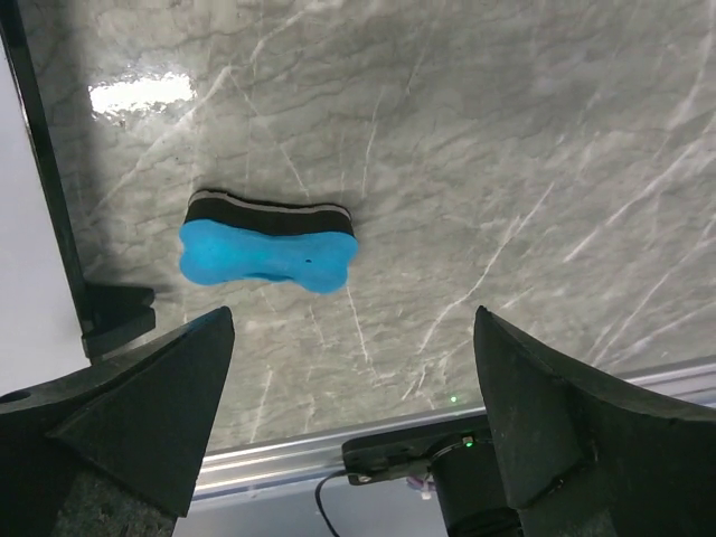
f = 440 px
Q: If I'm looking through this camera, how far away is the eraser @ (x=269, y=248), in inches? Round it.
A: Around 7in.
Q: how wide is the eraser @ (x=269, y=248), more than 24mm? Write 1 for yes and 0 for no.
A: 1
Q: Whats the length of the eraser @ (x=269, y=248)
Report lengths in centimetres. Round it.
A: My estimate is 7cm.
